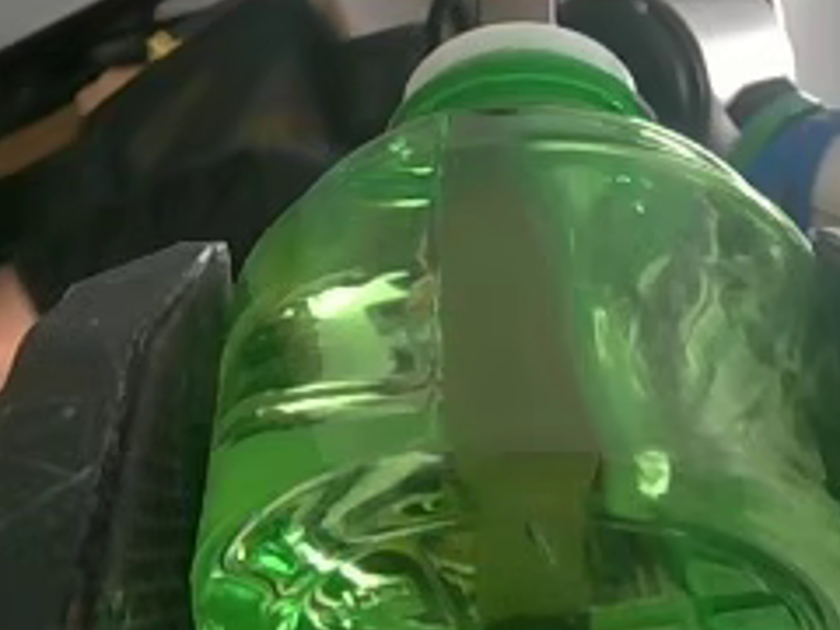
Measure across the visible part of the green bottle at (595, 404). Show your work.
True span ~ 3.9 cm
Opposite edges: (210, 459), (827, 371)
Span in pixels = sqrt((827 - 210)**2 + (459 - 371)**2) = 623 px
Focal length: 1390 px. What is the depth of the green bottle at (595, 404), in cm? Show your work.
Distance from the camera = focal length * true span / span in pixels = 1390 * 3.9 / 623 = 8.7 cm
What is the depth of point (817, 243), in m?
0.10
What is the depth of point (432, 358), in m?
0.08
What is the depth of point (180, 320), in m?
0.09
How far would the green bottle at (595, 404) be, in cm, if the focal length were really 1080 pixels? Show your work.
Distance from the camera = focal length * true span / span in pixels = 1080 * 3.9 / 623 = 6.8 cm
